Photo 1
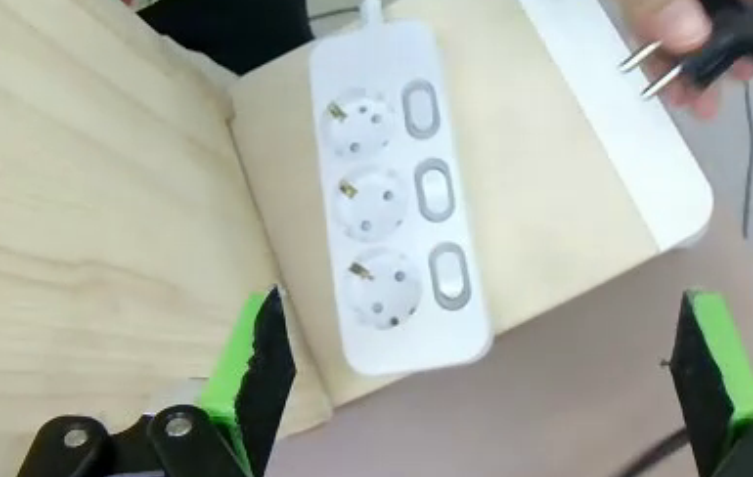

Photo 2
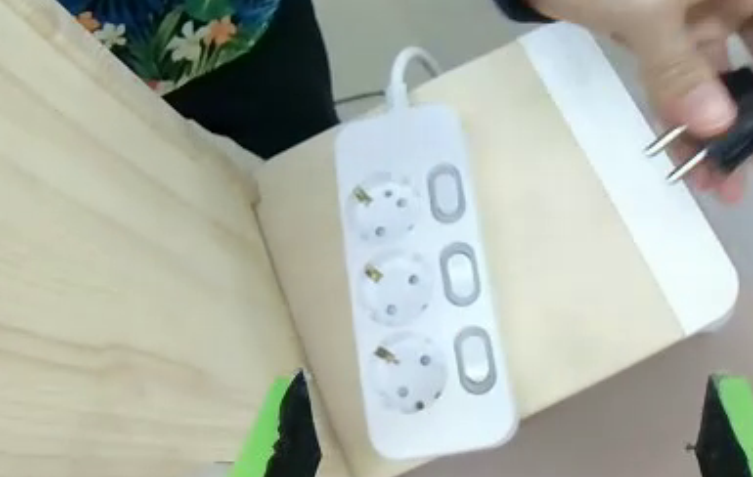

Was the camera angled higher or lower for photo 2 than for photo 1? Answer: Higher
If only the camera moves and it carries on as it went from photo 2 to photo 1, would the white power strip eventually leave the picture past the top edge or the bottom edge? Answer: The top edge
